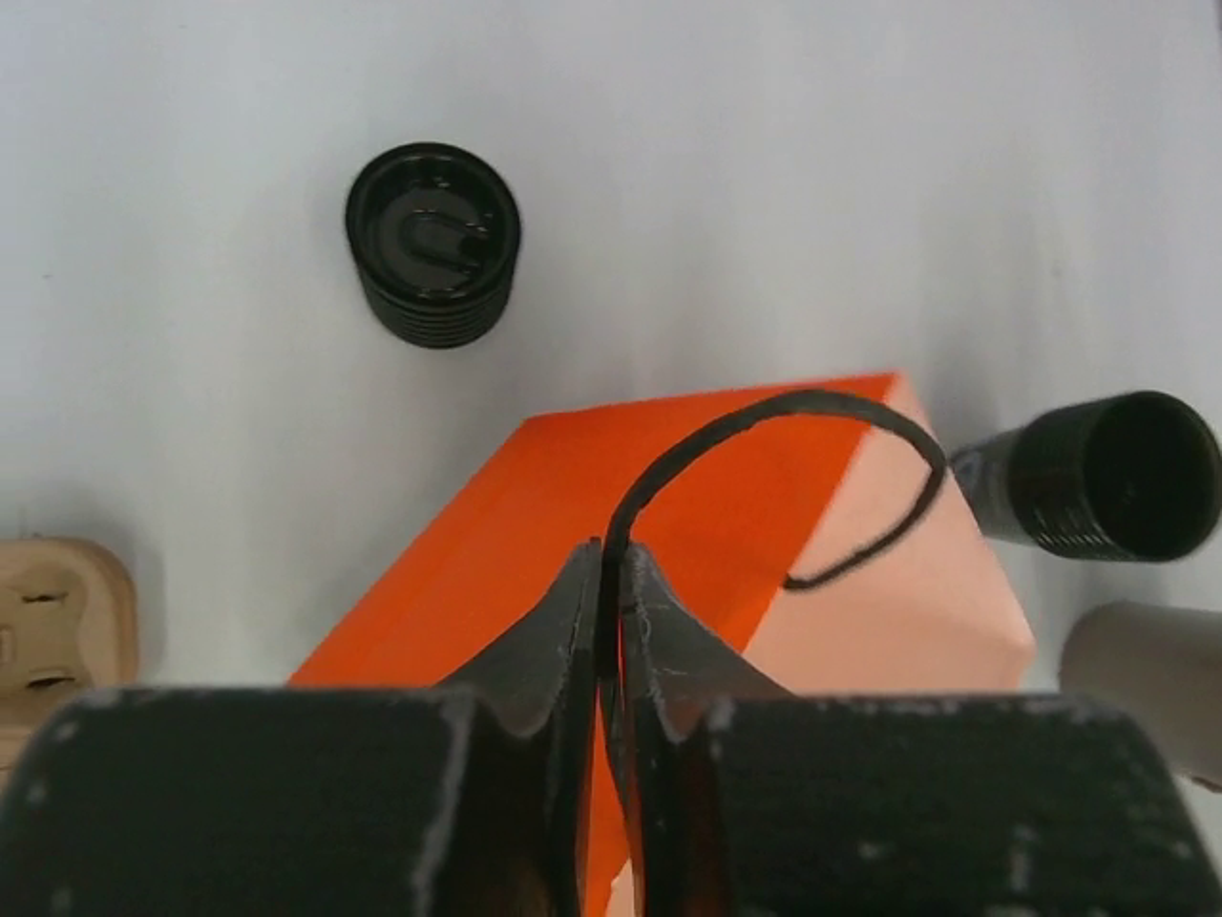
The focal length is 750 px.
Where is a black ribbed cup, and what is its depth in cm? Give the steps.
Pixel: (1114, 478)
Edge pixels: (1086, 404), (1086, 558)
Apparent size = 558 - 404 = 154 px
Physical size ≈ 8.6 cm
Distance from the camera = focal length · physical size / apparent size = 750 · 8.6 / 154 = 41.9 cm
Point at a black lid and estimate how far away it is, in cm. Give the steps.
Pixel: (434, 228)
Edge pixels: (358, 270), (519, 216)
Apparent size = √((519 - 358)² + (270 - 216)²) = 170 px
Physical size ≈ 9.0 cm
Distance from the camera = focal length · physical size / apparent size = 750 · 9.0 / 170 = 39.7 cm
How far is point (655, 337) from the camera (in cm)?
49.0
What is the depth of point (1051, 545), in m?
0.426
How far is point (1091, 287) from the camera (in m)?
0.551
